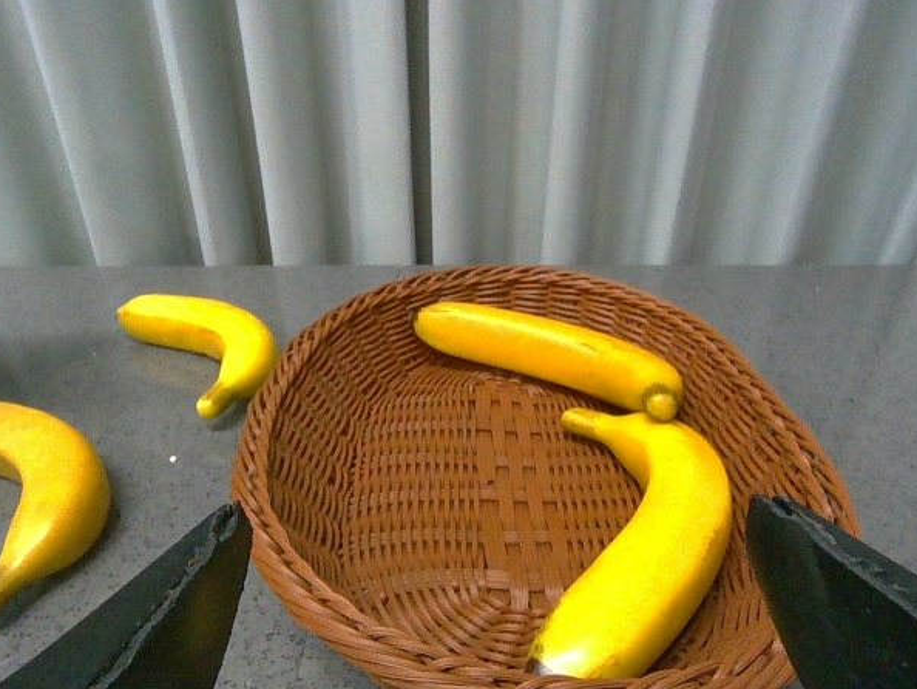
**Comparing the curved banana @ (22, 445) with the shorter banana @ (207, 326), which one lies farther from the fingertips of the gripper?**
the shorter banana

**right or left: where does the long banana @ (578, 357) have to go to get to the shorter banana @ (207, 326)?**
left

